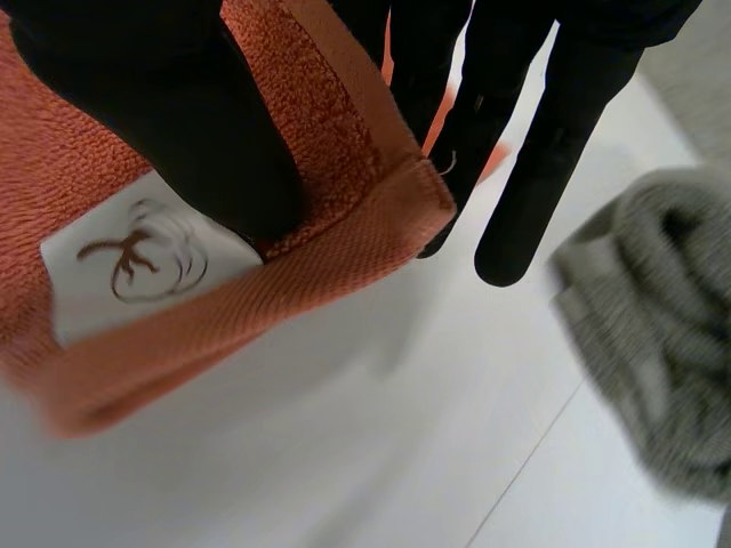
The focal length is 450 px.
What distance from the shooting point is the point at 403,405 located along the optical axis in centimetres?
20.9

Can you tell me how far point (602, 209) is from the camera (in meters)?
0.32

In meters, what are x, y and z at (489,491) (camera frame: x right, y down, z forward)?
(0.063, 0.109, 0.219)

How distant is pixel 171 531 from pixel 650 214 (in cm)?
27.6

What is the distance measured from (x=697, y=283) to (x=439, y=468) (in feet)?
0.57

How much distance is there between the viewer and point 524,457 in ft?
0.76

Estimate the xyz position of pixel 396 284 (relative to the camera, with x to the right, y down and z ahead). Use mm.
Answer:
(17, 7, 220)

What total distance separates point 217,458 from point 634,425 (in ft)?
0.76

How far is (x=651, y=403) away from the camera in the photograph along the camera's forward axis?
26.1 cm

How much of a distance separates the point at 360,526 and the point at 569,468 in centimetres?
12.1

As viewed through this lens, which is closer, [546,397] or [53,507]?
[53,507]

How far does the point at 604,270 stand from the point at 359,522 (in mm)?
190

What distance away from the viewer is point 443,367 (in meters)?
0.22

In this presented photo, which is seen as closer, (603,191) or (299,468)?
(299,468)

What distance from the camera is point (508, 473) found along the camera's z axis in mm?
225

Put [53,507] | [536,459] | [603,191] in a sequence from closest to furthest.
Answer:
1. [53,507]
2. [536,459]
3. [603,191]

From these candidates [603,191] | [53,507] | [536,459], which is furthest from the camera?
[603,191]

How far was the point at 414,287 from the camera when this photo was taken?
22.3 centimetres

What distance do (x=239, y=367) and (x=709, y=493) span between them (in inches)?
11.30

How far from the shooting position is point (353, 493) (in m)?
0.19

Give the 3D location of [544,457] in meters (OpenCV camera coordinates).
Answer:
(0.096, 0.098, 0.235)

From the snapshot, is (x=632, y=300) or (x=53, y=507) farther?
(x=632, y=300)

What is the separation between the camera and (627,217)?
25.4cm
